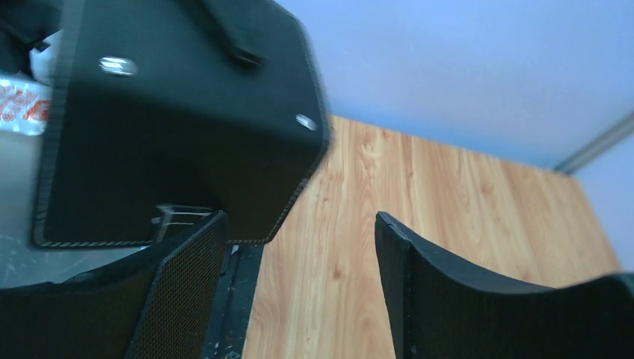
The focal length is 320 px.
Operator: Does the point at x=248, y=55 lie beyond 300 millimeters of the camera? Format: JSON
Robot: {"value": false}
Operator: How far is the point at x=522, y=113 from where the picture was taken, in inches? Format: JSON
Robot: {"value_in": 26.5}
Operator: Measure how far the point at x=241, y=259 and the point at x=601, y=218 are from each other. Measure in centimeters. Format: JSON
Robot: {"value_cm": 76.7}
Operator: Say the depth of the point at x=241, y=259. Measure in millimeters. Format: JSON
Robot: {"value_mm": 465}
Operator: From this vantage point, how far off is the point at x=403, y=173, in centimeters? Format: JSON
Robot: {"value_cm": 63.6}
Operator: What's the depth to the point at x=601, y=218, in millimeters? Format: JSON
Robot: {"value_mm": 694}
